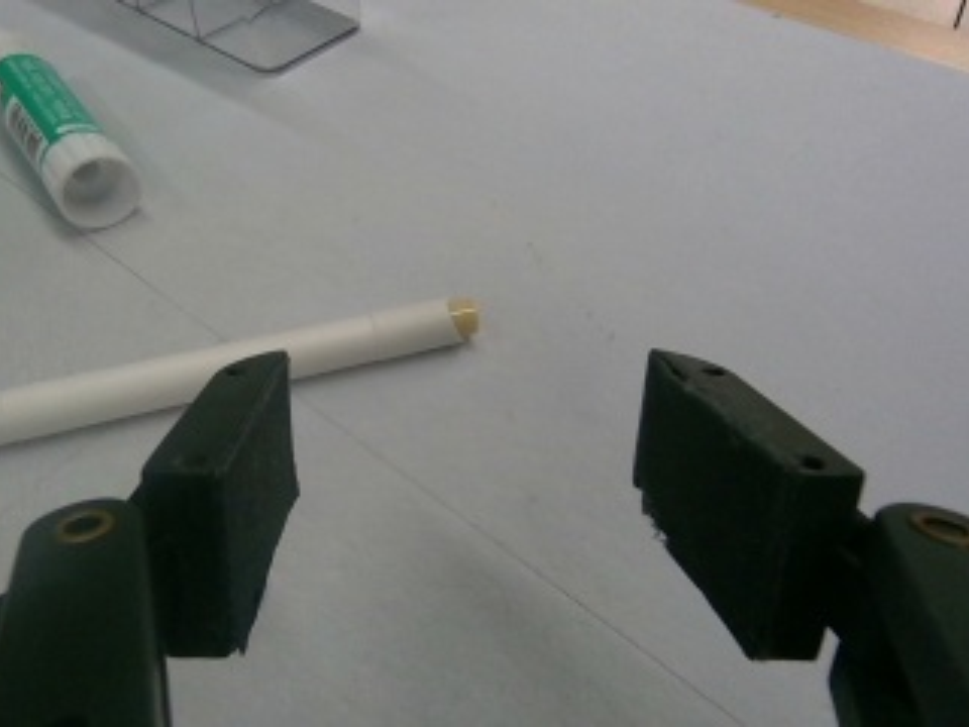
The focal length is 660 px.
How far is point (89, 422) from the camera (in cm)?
15.8
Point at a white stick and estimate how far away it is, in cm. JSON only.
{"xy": [49, 407], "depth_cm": 15.4}
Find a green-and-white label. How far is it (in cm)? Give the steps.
Location: (40, 110)
Edge pixels: (6, 127), (65, 84)
Span in pixels = sqrt((65 - 6)^2 + (127 - 84)^2) = 73 px
Real span: about 2.3 cm
Distance = focal length * real span / span in pixels = 660 * 2.3 / 73 = 20.8 cm
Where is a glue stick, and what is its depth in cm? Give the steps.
Location: (86, 171)
Edge pixels: (18, 147), (81, 105)
Span in pixels = sqrt((81 - 18)^2 + (147 - 105)^2) = 76 px
Real span: about 2.3 cm
Distance = focal length * real span / span in pixels = 660 * 2.3 / 76 = 20.0 cm
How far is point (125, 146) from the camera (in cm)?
23.4
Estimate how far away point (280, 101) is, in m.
0.253
